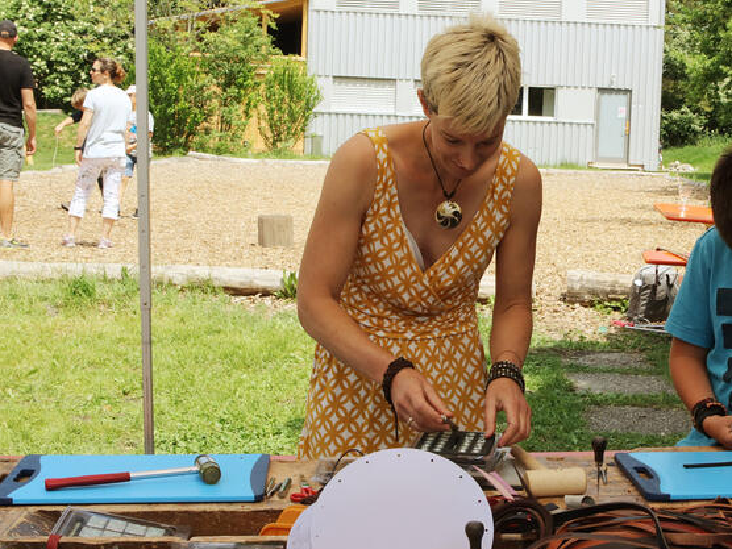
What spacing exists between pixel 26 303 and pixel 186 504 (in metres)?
6.47

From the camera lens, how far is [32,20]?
99.5 ft

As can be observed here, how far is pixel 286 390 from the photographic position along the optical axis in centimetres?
667

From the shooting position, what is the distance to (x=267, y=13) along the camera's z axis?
2757cm

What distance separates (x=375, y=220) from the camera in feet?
8.73

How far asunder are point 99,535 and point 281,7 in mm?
31514

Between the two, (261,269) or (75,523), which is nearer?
(75,523)

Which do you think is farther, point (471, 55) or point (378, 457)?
point (471, 55)

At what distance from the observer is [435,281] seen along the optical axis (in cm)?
271

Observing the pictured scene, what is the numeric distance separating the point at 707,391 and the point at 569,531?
1008 mm

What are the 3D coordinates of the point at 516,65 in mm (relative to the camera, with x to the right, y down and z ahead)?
(297, -412, 2351)

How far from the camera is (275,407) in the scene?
6.30 meters

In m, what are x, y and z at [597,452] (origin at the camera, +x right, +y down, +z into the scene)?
(0.48, 0.37, 2.45)

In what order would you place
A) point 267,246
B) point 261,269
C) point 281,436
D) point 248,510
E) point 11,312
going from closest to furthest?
point 248,510 < point 281,436 < point 11,312 < point 261,269 < point 267,246

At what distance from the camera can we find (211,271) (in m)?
9.17

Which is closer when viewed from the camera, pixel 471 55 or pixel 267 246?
pixel 471 55

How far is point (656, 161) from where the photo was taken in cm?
2816

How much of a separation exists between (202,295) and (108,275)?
2.37ft

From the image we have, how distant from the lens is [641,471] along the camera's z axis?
93.9 inches

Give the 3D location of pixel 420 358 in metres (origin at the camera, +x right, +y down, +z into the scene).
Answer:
(0.13, 0.19, 2.74)

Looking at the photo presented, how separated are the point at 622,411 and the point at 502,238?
3873mm

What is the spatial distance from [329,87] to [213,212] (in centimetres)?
1389

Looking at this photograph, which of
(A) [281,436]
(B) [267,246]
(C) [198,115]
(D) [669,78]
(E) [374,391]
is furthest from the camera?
(D) [669,78]
